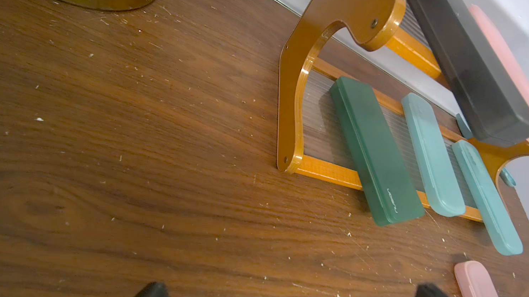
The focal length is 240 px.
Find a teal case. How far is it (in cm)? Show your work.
Location: (389, 190)
Endpoints: (346, 77), (401, 221)
Size in the image = sqrt((401 - 346)**2 + (221 - 77)**2) = 154 px
Real size ~ 19.2 cm
Distance = focal length * real size / size in the image = 240 * 19.2 / 154 = 29.9 cm
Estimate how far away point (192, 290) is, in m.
0.183
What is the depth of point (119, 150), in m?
0.196
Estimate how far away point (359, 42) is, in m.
0.185
